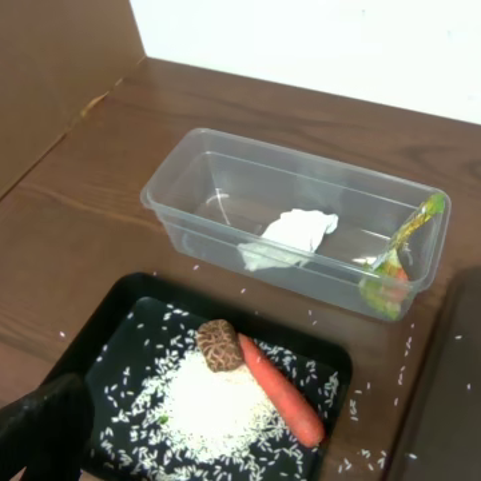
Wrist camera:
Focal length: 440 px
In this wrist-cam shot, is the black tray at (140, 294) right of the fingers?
No

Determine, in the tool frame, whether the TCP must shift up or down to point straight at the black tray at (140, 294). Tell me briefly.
It's down in the gripper's frame.

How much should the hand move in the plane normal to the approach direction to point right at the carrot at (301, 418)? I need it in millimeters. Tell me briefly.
It's 1 mm right and 247 mm down.

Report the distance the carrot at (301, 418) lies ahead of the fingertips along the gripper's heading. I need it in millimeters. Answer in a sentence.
In the gripper's forward direction, the gap from the tips to the carrot at (301, 418) measures 212 mm.

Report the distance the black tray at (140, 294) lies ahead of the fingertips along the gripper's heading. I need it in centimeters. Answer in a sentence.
Ignoring sideways offset, the black tray at (140, 294) is ahead of the fingertips along the gripper's pointing direction by 34.5 cm.

